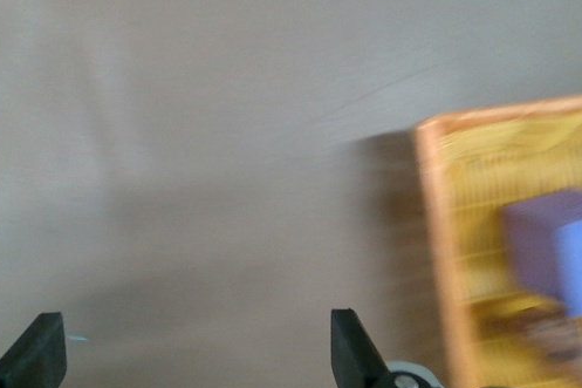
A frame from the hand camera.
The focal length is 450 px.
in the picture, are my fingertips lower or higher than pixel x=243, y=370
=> The fingertips are higher in the picture.
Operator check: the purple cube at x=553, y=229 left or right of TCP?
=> I'm going with right.
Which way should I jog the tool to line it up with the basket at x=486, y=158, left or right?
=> Right, I think.
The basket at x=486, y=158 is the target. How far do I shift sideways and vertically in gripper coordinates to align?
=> The gripper should go 21.0 cm right and 3.3 cm up.
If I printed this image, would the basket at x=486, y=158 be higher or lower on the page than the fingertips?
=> The basket at x=486, y=158 is higher in the image.
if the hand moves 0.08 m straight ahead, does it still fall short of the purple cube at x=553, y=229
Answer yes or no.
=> Yes
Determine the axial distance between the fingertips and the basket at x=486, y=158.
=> Roughly 18.5 cm ahead of the tips.
